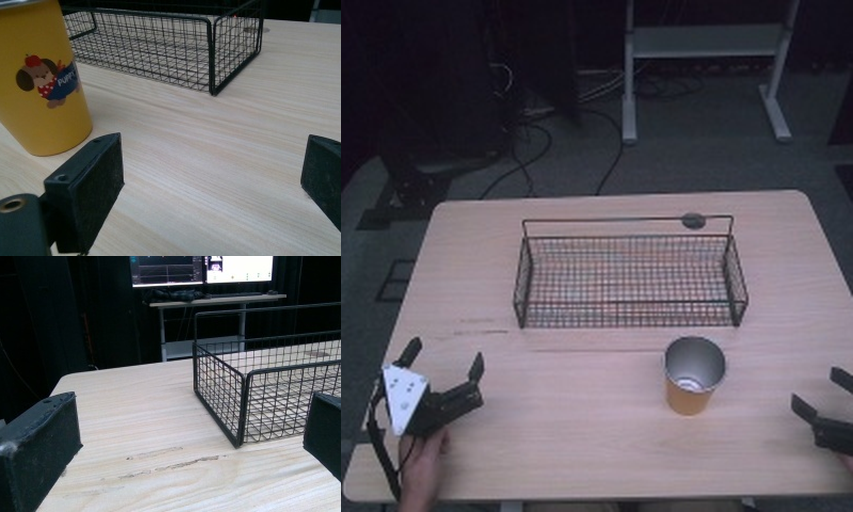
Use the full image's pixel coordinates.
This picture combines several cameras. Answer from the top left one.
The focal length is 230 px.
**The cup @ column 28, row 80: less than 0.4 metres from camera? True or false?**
True.

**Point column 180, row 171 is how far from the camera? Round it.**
That's 0.17 metres.

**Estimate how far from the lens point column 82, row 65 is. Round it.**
Looks like 0.36 metres.

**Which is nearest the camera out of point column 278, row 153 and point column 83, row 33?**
It looks like point column 278, row 153 is nearer.

